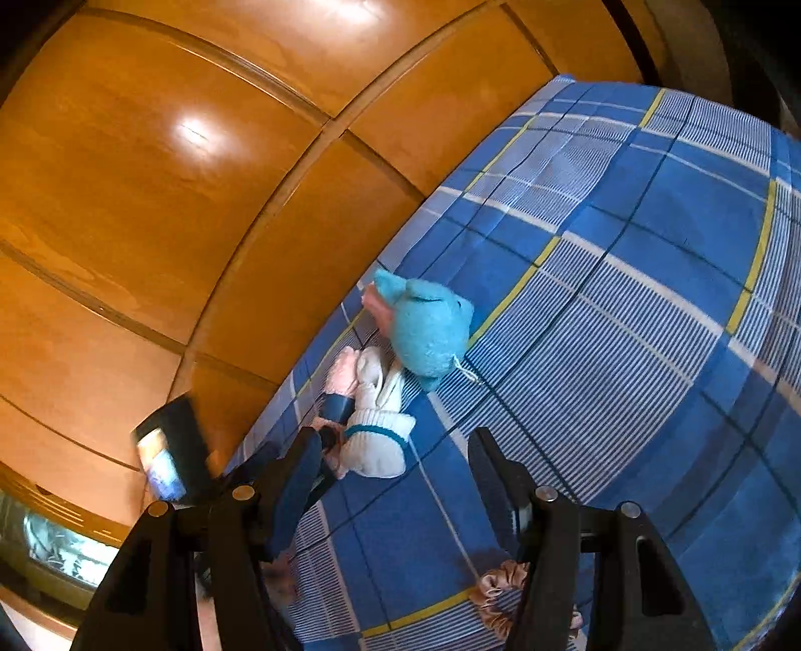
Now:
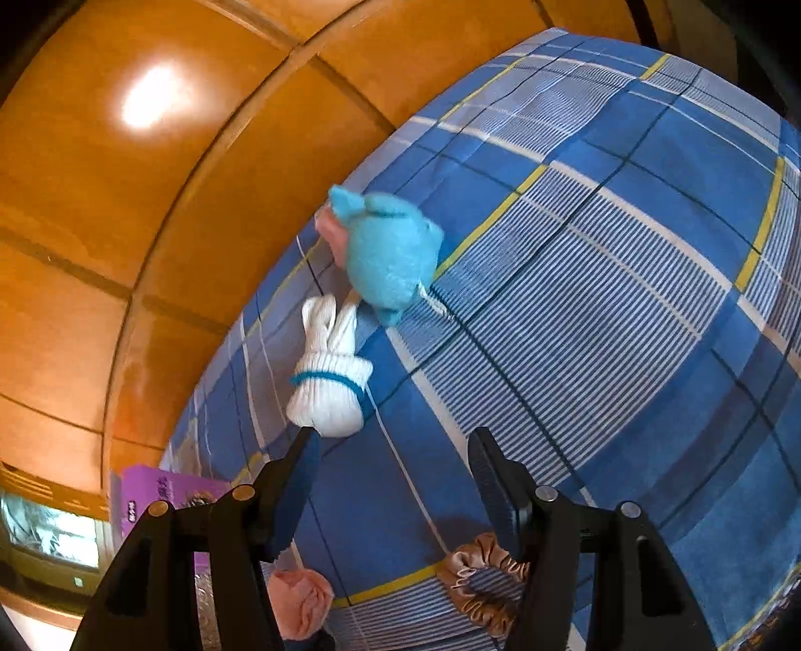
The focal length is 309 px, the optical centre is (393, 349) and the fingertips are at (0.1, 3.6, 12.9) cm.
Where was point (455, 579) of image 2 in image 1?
[484, 599]
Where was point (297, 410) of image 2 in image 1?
[349, 459]
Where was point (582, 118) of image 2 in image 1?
[589, 183]
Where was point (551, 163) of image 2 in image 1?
[564, 234]
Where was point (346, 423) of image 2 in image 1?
[391, 469]
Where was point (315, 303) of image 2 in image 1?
[362, 364]
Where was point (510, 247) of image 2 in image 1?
[530, 318]
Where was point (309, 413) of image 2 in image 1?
[360, 461]
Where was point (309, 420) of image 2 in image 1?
[360, 467]
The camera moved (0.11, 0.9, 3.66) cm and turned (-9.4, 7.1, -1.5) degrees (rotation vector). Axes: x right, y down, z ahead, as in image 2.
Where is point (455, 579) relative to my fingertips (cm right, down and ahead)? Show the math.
Same point in image 1: (484, 599)
Lens distortion: too large to triangulate
Estimated depth ≈ 12.0 cm
Right of the camera ≈ 3.1 cm
Down from the camera ≈ 11.5 cm
From the fingertips = (right, down, depth) − fingertips = (3.1, 11.5, 12.0) − (0.1, 3.6, 12.9) = (3.0, 7.9, -0.9) cm
Between the fingers? no
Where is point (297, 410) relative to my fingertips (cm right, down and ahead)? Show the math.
Same point in image 1: (349, 459)
Lens distortion: too large to triangulate
Estimated depth ≈ 18.5 cm
Right of the camera ≈ -6.1 cm
Down from the camera ≈ 3.9 cm
From the fingertips = (right, down, depth) − fingertips = (-6.1, 3.9, 18.5) − (0.1, 3.6, 12.9) = (-6.2, 0.3, 5.6) cm
Between the fingers? no
